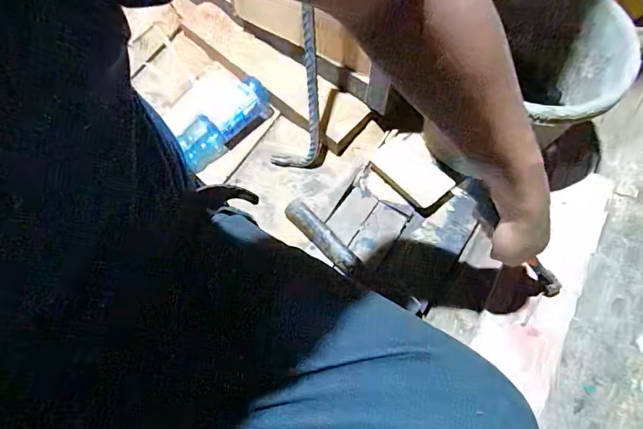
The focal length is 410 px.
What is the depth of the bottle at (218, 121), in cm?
70.3
